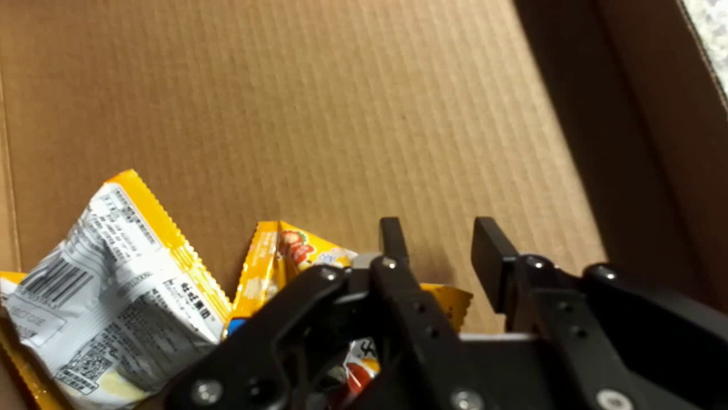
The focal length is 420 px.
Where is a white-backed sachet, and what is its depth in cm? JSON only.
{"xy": [120, 296], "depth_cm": 17.7}
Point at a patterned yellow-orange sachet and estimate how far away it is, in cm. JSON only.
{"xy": [293, 257], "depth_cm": 18.4}
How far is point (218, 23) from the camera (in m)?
0.230
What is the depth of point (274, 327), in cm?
9.7
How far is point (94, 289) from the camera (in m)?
0.180
